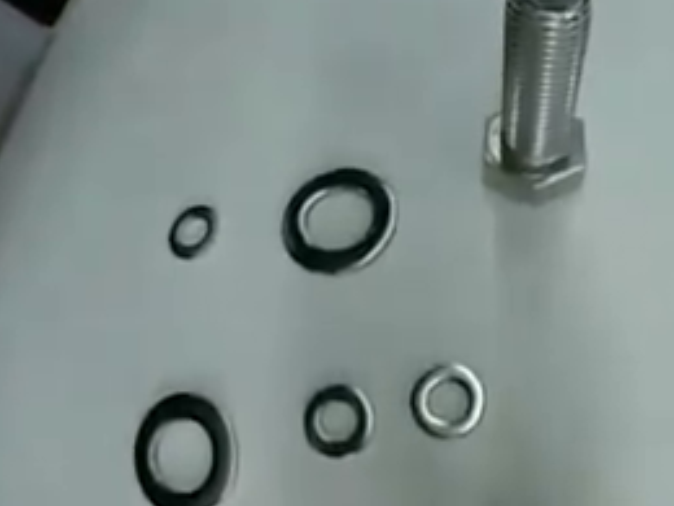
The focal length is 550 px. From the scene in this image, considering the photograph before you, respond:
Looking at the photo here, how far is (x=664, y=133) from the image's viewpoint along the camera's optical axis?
153 millimetres

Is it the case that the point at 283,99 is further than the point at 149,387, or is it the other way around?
the point at 283,99

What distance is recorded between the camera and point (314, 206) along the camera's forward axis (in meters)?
0.171

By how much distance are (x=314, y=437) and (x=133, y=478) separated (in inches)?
2.43

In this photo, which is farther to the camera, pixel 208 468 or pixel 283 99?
pixel 283 99

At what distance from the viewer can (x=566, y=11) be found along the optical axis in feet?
0.325

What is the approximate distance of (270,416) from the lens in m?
0.146

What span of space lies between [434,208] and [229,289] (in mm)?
66

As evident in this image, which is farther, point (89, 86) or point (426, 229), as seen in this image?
point (89, 86)

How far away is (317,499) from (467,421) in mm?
45

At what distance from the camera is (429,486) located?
12.7 centimetres

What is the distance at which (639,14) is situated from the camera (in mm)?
180

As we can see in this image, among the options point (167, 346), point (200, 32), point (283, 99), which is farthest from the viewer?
point (200, 32)

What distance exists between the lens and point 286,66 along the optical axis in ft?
0.677

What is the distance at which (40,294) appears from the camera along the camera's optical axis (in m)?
0.194

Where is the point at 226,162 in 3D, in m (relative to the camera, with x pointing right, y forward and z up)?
(-0.040, 0.191, 0.032)

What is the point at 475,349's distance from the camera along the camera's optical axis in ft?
0.455

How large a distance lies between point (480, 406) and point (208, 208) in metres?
0.110

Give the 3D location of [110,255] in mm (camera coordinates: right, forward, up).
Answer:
(-84, 189, 2)

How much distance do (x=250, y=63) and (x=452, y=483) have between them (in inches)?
6.78

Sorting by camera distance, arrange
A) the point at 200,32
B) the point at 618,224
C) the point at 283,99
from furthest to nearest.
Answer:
the point at 200,32 → the point at 283,99 → the point at 618,224

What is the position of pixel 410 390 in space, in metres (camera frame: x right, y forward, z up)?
(0.019, 0.139, -0.036)

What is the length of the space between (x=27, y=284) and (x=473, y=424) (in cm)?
17.9
